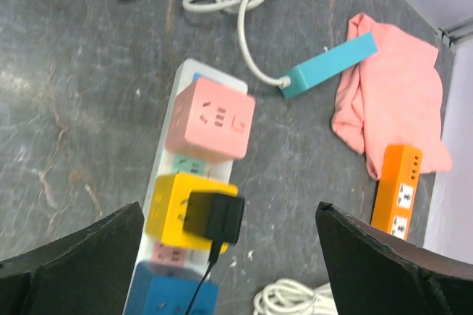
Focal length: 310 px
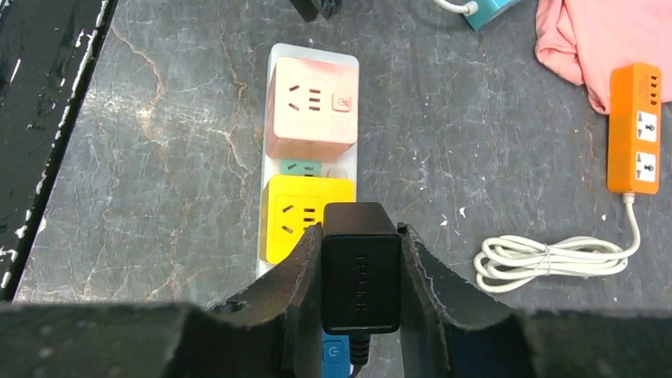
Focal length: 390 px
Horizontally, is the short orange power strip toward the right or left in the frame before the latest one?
Right
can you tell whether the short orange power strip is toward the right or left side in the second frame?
Right
